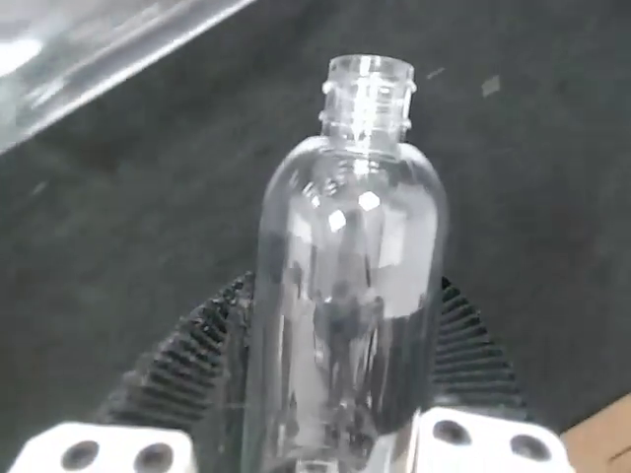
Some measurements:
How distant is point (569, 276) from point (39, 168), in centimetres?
Roughly 14.5 centimetres.
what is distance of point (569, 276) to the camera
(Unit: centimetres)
I'd estimate 13.1 centimetres.
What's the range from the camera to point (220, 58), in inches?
4.2 inches, roughly.
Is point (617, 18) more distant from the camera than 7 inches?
no
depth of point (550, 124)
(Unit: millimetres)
Looks like 122 millimetres.
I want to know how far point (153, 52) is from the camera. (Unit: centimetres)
Roughly 10.6 centimetres.
